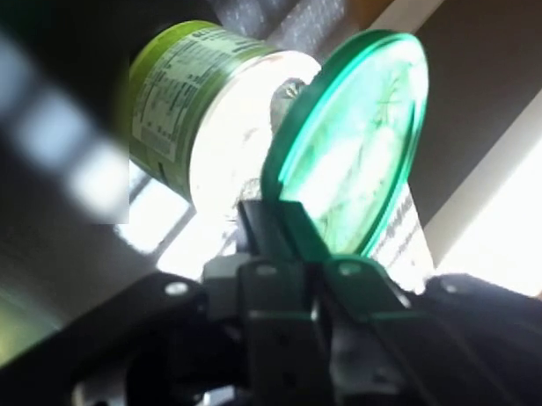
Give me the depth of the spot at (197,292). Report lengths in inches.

4.7 in.

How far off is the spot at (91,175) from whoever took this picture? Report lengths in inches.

12.4 in.

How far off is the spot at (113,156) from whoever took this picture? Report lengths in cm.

31.8 cm.

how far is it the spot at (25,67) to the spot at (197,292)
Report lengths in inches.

7.2 in.

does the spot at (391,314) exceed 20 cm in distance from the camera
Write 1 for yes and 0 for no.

0

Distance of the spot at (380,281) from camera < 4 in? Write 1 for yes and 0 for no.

0

